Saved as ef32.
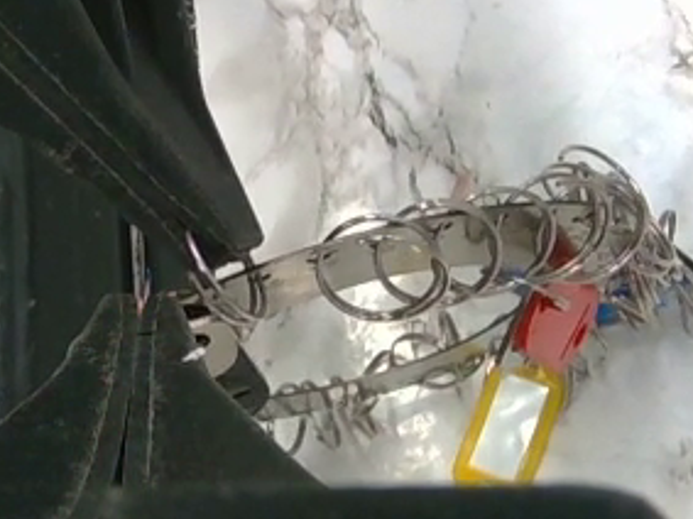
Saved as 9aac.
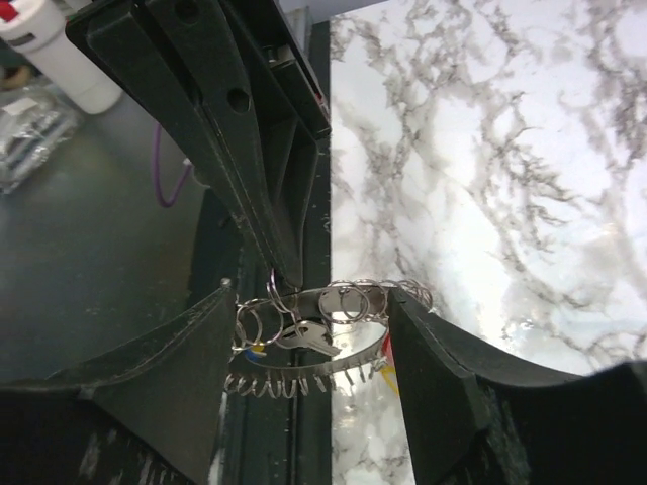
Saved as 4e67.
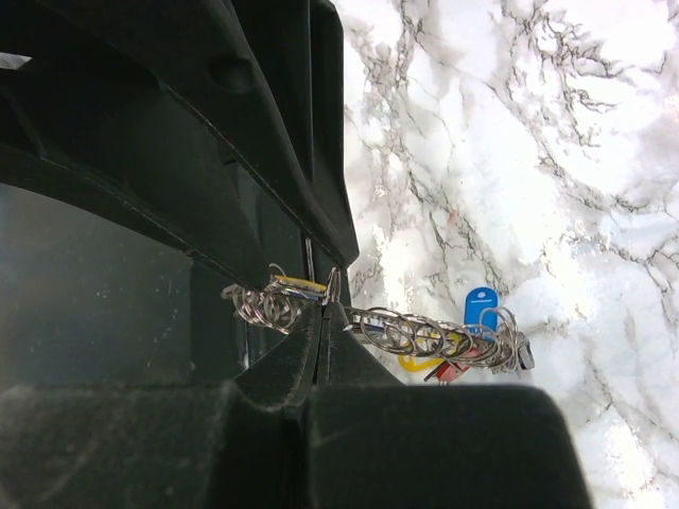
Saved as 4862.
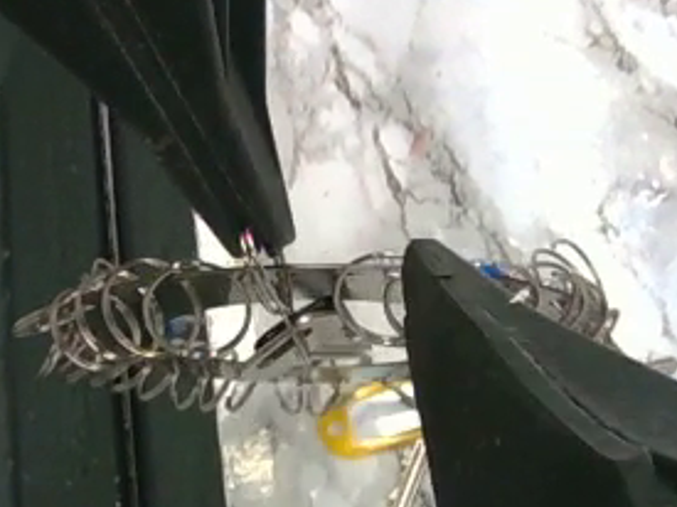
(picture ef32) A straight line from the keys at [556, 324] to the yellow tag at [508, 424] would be 101mm long.
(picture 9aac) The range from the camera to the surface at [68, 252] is 518mm.
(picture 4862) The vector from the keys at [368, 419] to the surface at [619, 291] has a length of 96mm.
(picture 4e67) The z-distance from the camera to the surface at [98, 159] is 101mm.
